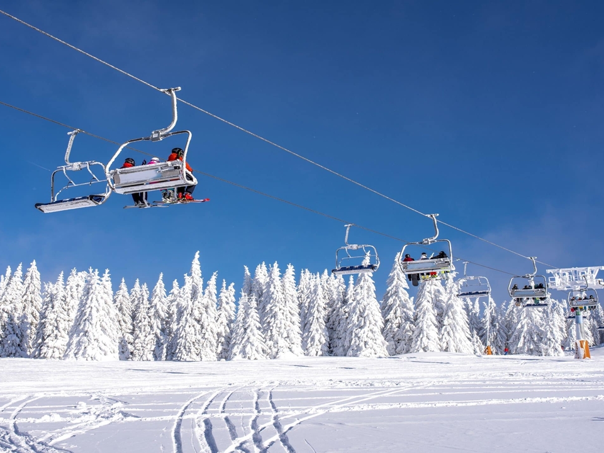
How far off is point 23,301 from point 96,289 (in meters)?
14.1

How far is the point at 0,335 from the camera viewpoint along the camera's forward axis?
50.8 m

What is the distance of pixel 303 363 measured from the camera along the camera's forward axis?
1265 inches

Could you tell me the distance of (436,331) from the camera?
5174 cm

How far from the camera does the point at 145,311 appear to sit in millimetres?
58276

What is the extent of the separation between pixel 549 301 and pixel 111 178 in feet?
102

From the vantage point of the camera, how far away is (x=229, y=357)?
50.9 meters

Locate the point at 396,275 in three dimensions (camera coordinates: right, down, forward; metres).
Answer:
(9.88, 5.20, 54.07)

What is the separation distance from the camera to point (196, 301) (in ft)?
173

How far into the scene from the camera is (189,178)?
37.0 feet

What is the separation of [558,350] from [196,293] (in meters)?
44.6

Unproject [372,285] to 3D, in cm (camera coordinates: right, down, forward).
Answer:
(689, 576, 5015)

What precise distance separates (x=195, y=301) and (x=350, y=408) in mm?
42593

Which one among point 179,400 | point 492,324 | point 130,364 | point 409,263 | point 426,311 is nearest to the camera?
point 179,400

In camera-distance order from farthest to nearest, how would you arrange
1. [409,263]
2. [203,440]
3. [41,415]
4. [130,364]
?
1. [130,364]
2. [409,263]
3. [41,415]
4. [203,440]

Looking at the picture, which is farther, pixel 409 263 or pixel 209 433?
pixel 409 263

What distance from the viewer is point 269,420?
10228mm

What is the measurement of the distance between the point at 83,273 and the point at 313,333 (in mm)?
33568

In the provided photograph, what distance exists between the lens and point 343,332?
52.5 m

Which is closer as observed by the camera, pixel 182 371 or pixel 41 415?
pixel 41 415

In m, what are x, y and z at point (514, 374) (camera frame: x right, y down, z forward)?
(8.55, 5.98, 20.84)

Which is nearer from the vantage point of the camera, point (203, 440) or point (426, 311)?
point (203, 440)

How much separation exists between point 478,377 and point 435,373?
2941 millimetres
